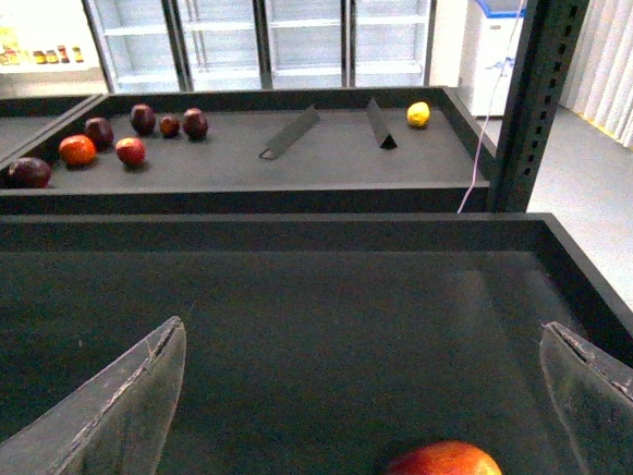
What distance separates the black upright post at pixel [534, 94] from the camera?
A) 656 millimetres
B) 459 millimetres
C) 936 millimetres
A) 656 millimetres
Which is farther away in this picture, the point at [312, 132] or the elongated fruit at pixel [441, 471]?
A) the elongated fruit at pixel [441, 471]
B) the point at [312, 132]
B) the point at [312, 132]
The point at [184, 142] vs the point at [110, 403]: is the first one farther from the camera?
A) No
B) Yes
B) Yes
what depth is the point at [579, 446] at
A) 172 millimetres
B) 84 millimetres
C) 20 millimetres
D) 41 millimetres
B) 84 millimetres
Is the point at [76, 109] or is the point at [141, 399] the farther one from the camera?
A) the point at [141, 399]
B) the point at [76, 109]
B) the point at [76, 109]
